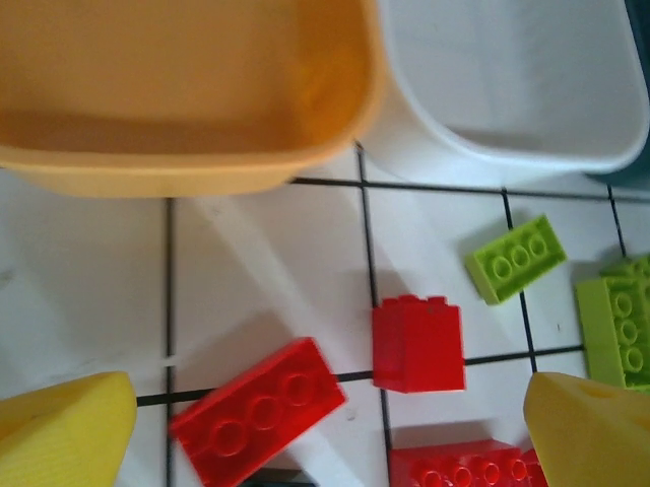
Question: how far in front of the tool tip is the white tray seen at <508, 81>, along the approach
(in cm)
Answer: ~22.7 cm

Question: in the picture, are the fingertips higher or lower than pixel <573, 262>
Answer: lower

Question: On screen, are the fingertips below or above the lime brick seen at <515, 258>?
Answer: below

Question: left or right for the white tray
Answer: right

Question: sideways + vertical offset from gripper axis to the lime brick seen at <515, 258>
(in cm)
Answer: 11.2 cm to the right, then 4.0 cm down

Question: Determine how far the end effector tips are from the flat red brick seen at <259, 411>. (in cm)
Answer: ~7.7 cm

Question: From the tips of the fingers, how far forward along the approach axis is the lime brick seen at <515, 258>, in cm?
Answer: ~14.1 cm

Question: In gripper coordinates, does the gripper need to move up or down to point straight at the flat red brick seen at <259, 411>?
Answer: down

